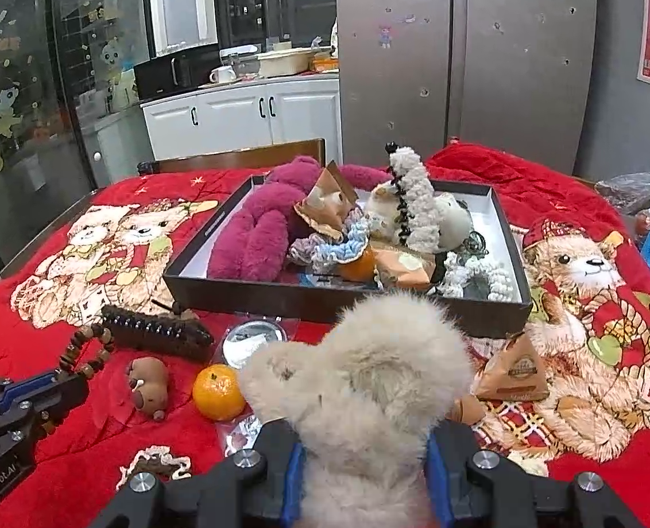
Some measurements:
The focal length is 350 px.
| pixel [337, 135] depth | 1.675 metres |
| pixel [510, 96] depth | 0.981 metres |
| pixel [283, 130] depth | 1.727 metres |
